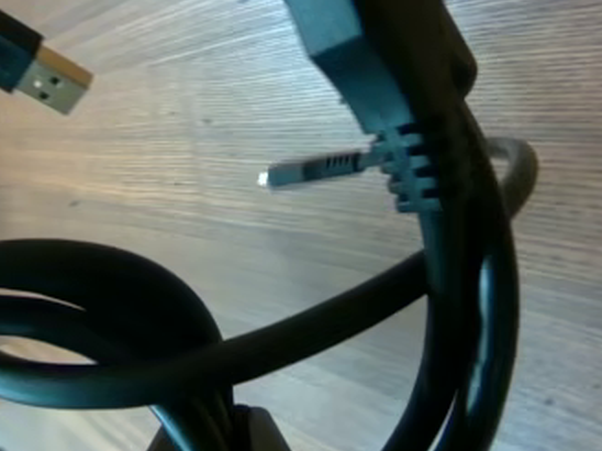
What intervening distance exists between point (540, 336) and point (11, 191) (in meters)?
0.547

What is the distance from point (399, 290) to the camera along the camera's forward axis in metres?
0.094

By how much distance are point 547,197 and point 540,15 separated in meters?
0.068

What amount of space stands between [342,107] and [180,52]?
0.132m

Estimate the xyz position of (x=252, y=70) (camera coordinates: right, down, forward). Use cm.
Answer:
(-2.8, -8.7, 33.2)

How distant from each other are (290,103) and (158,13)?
0.129 m

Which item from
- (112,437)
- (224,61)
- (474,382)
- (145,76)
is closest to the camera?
(474,382)

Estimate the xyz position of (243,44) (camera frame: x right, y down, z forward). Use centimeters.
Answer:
(-3.3, -10.2, 33.2)

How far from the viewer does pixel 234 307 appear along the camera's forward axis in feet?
1.264

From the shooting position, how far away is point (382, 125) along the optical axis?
3.30 inches

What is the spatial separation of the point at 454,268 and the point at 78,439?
63.0 centimetres

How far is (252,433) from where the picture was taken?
8.0 cm

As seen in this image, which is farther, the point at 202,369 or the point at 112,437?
the point at 112,437

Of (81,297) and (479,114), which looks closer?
(81,297)

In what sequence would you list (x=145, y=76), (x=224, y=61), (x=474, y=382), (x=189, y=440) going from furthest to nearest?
1. (x=145, y=76)
2. (x=224, y=61)
3. (x=474, y=382)
4. (x=189, y=440)

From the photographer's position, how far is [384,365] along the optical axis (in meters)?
0.311

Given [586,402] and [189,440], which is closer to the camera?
[189,440]

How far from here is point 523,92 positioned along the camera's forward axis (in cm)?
23.8

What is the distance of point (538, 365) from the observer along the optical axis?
0.842ft

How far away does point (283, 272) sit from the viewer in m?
0.347

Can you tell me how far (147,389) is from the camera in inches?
2.99

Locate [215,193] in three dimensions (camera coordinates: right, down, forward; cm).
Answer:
(-5.5, -2.0, 37.5)

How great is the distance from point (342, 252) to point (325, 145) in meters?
0.056
